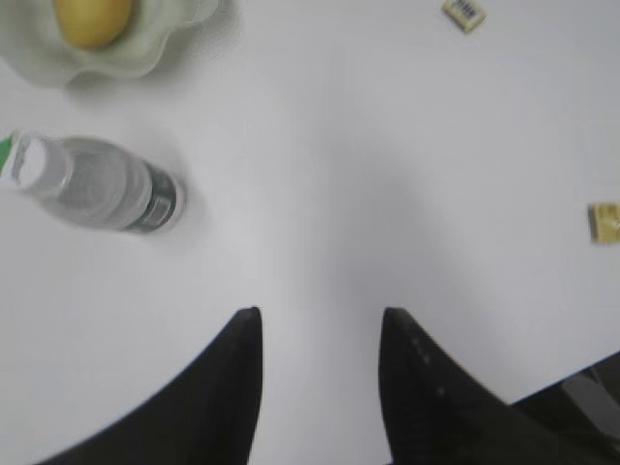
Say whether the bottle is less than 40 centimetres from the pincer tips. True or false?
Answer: True.
